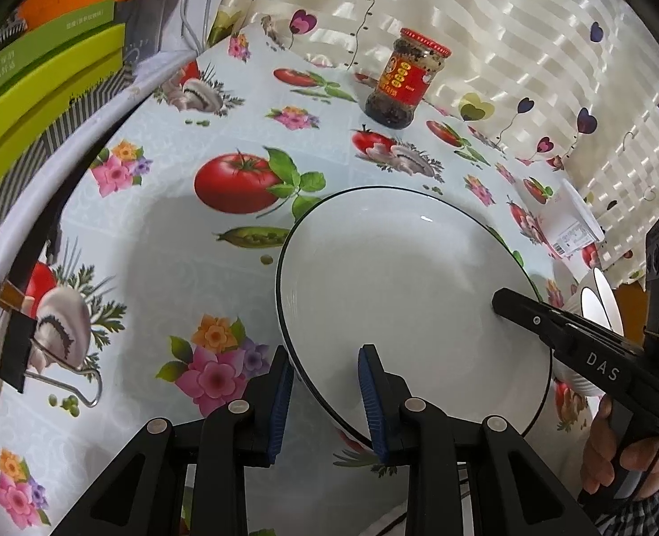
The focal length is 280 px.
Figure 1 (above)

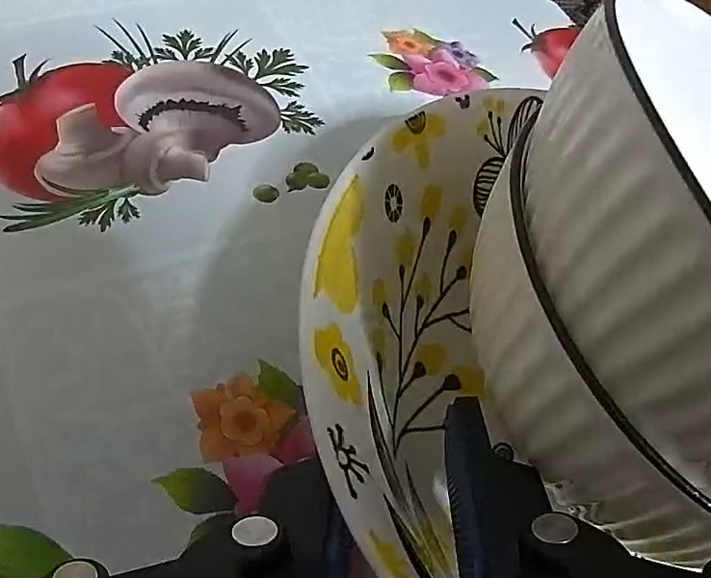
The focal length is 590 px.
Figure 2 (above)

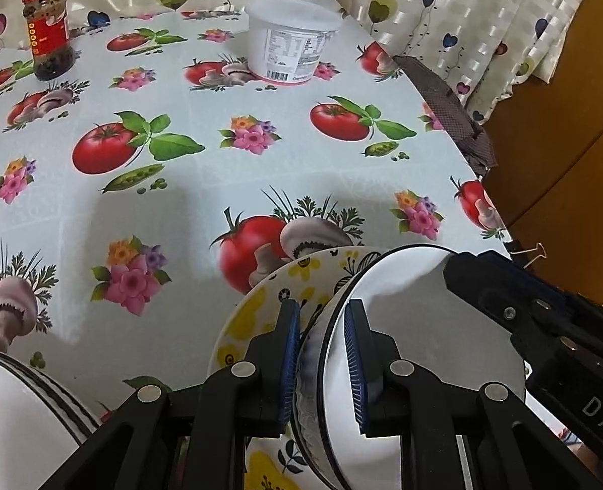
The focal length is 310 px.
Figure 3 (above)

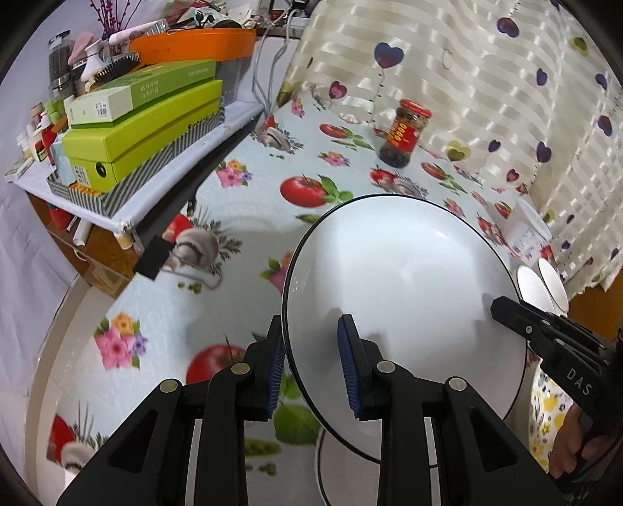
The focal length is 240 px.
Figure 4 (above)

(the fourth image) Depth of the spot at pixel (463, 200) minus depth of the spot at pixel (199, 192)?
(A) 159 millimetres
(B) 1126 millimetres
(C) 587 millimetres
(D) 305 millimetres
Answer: (A) 159 millimetres
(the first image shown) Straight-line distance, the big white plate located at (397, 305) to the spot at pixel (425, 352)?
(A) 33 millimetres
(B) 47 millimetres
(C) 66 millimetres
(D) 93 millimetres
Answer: (A) 33 millimetres
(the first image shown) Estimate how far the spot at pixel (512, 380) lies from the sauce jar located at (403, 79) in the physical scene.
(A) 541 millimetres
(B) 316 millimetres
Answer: (B) 316 millimetres
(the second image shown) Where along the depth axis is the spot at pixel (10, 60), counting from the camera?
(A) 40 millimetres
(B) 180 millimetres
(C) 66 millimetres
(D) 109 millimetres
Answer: (B) 180 millimetres
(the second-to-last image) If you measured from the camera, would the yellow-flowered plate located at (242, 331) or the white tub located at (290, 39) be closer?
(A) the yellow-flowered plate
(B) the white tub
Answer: (A) the yellow-flowered plate
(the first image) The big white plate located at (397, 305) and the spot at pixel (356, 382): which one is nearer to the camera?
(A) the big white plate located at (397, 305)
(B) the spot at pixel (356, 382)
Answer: (B) the spot at pixel (356, 382)
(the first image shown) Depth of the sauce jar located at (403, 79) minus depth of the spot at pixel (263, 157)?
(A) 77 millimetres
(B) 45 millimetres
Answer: (B) 45 millimetres
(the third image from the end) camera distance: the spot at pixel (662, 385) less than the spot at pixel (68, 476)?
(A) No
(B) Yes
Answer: (B) Yes
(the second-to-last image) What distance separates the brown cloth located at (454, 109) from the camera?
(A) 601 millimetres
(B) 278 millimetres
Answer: (A) 601 millimetres
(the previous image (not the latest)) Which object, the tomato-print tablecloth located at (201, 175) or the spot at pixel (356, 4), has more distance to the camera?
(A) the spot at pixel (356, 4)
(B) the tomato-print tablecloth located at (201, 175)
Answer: (A) the spot at pixel (356, 4)
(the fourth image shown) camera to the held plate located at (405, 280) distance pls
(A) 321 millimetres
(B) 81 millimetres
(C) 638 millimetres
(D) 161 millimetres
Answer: (D) 161 millimetres
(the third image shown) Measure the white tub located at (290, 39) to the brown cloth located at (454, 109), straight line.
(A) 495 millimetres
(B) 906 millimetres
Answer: (A) 495 millimetres
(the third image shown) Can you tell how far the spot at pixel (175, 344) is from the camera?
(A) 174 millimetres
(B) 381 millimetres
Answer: (A) 174 millimetres
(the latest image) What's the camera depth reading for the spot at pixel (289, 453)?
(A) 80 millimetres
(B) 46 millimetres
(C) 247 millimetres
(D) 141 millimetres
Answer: (D) 141 millimetres
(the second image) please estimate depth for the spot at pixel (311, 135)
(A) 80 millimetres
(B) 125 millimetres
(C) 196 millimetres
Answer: (C) 196 millimetres
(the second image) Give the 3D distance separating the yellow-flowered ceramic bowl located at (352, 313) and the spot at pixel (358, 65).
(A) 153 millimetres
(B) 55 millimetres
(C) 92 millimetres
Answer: (A) 153 millimetres
